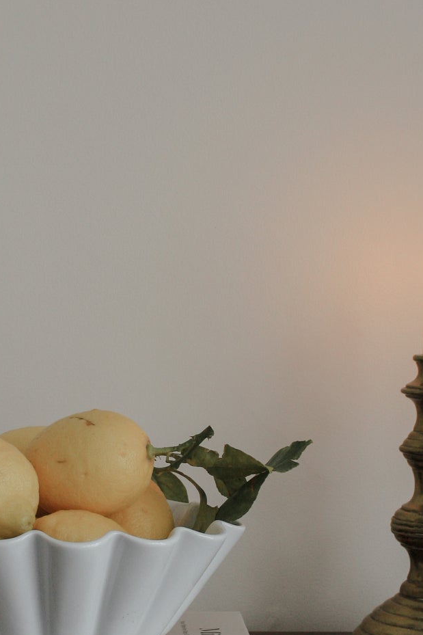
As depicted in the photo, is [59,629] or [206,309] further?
[206,309]

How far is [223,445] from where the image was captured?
3.39ft

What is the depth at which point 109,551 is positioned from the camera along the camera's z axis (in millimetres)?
738

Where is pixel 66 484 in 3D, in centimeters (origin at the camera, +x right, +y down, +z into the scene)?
(-10, 11, 78)

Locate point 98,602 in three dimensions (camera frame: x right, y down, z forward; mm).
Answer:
(-74, 187, 755)

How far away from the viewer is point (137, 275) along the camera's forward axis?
1.06 meters

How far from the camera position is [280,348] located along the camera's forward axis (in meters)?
1.08

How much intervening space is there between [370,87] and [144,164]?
0.73 feet

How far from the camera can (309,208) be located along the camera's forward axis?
1079 mm

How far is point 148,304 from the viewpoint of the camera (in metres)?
1.06

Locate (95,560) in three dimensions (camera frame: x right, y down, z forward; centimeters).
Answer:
(-7, 15, 73)

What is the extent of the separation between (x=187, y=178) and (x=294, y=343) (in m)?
0.18

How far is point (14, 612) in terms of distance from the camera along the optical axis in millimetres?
748

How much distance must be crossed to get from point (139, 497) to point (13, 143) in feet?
1.28

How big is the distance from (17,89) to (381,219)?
0.35 metres

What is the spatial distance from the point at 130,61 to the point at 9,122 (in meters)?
0.12

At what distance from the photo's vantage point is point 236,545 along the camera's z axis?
3.55 ft

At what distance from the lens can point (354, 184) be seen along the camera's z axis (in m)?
1.08

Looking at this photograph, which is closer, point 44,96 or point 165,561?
point 165,561

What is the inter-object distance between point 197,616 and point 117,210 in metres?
0.37

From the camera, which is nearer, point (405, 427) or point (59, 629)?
point (59, 629)
